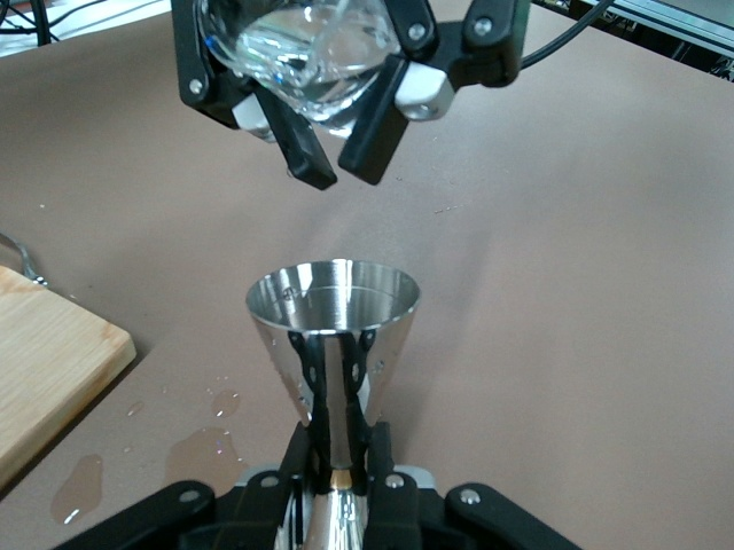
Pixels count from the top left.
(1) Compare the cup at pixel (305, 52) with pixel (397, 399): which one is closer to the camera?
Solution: cup at pixel (305, 52)
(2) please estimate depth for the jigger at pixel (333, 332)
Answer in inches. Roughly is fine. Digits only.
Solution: 4
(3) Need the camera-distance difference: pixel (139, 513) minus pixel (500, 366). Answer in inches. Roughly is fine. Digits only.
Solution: -7
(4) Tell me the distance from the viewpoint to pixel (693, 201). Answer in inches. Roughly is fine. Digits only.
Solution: 19
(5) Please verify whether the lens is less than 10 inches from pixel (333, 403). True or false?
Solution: True.
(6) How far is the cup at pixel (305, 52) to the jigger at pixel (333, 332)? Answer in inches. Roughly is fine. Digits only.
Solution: 4
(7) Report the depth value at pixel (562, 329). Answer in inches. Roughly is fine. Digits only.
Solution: 12
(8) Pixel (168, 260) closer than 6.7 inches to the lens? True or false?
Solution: False.
